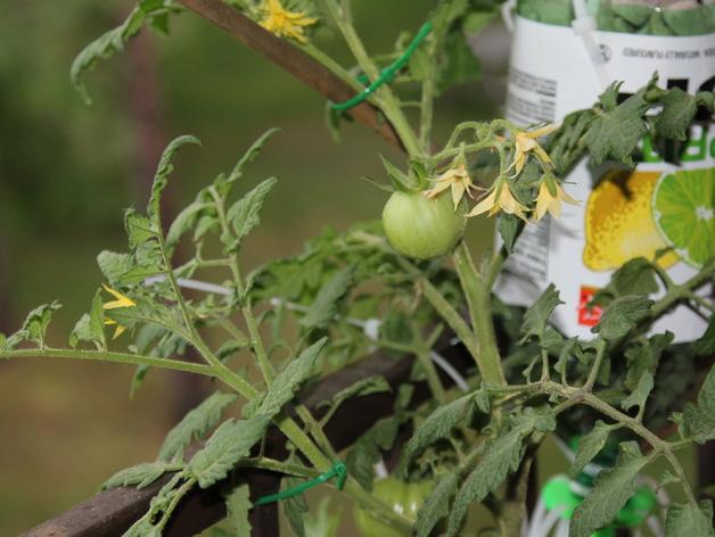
[request] Along the viewing direction, how far away is the green unripe tomato at (422, 224) (mm)? Format: JSON
[reply] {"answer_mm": 679}
[request] Depth order question: does the spot at pixel (401, 370) come after the yellow flower cluster at (503, 184) going away from the camera? Format: JSON
[reply] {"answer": true}
[request] Estimate the distance between the camera and the spot at pixel (448, 226). I need it in mm. Format: JSON
[reply] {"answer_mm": 685}
[request] For this image, determine the depth of the plant stem at (247, 303). I need it in mm. Format: JSON
[reply] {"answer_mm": 708}
[request] How far is the spot at pixel (328, 77) from where the picture was taken (mm)? Format: JSON
[reply] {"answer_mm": 783}
[request] What's the distance from my viewpoint to the spot at pixel (629, 307) (mm)? Format: JSON
[reply] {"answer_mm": 692}
